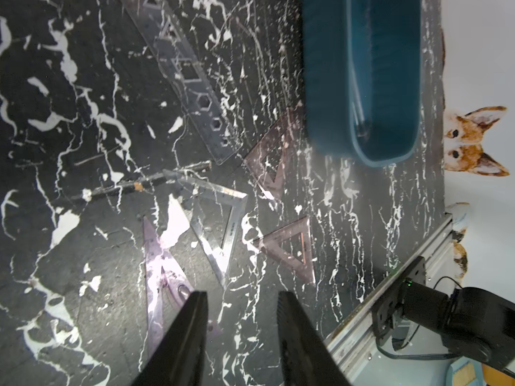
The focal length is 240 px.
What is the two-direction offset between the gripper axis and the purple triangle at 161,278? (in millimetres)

Shift 66 millimetres left and 72 millimetres down.

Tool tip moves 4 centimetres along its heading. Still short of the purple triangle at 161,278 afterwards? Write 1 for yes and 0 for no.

1

